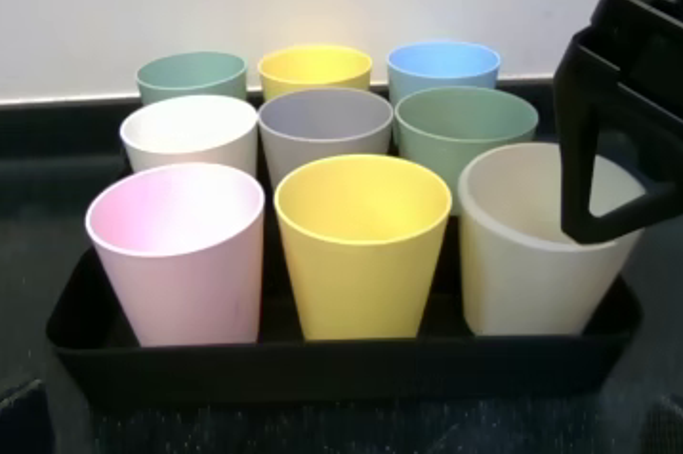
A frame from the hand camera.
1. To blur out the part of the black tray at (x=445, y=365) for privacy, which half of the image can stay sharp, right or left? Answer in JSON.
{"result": "left"}
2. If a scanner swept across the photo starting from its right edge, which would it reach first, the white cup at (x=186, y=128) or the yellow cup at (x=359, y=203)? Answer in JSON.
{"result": "the yellow cup"}
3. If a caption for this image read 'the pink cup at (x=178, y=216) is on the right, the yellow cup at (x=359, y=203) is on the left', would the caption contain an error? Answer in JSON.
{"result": "yes"}
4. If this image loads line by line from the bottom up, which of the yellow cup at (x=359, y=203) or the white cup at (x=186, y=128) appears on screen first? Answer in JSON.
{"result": "the yellow cup"}
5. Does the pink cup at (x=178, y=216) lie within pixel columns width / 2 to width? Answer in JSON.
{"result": "no"}
